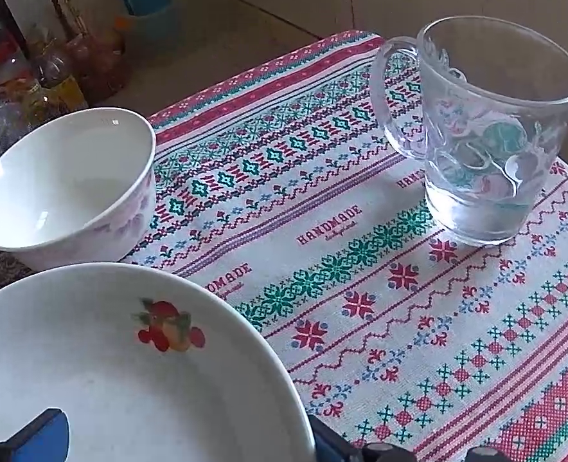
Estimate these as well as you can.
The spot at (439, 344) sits 21.1 centimetres from the camera.
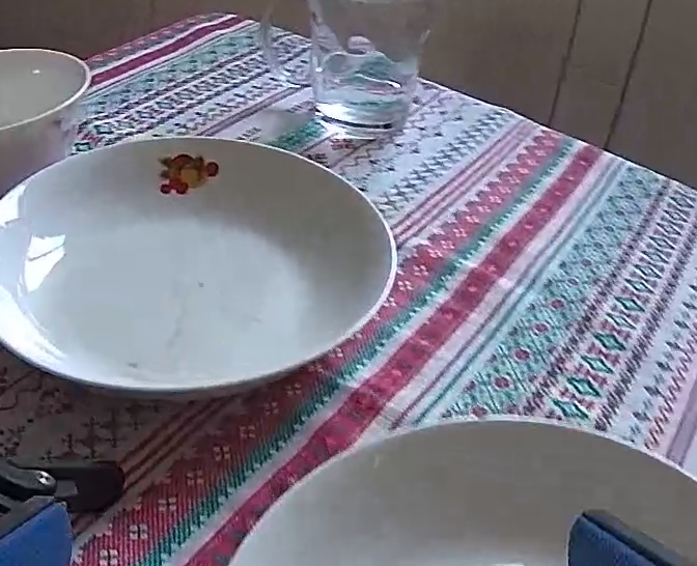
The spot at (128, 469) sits 26.2 centimetres from the camera.
